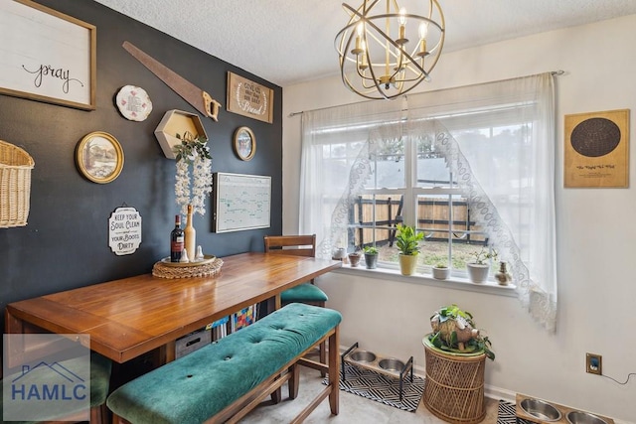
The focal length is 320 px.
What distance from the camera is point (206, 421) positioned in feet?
3.71

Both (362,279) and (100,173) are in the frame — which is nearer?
(100,173)

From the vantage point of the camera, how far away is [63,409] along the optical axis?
115 centimetres

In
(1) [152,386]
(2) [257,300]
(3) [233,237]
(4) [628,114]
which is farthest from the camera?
(3) [233,237]

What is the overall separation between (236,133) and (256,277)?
1.34 metres

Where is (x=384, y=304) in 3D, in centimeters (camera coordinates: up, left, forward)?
(-75, -54, 262)

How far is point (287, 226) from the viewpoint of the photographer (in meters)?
3.19

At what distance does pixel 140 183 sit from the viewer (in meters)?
2.04

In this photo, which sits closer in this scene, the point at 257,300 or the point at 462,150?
the point at 257,300

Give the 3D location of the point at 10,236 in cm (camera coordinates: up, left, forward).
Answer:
(-12, 146, 153)

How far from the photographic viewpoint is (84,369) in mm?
1298

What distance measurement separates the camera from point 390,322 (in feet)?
8.53

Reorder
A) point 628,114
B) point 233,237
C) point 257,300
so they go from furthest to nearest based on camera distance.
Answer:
point 233,237 → point 628,114 → point 257,300

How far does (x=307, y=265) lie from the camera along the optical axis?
2.21m

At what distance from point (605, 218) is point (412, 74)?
1563 mm

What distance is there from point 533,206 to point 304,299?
66.7 inches

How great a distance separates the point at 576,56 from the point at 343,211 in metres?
1.86

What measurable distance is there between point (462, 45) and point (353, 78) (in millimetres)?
857

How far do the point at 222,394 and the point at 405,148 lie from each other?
214cm

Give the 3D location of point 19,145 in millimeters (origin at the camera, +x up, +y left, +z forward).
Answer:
(321, 1442, 1555)

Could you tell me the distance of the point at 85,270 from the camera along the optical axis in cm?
178

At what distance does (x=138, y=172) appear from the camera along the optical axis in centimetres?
203

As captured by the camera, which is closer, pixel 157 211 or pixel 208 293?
pixel 208 293
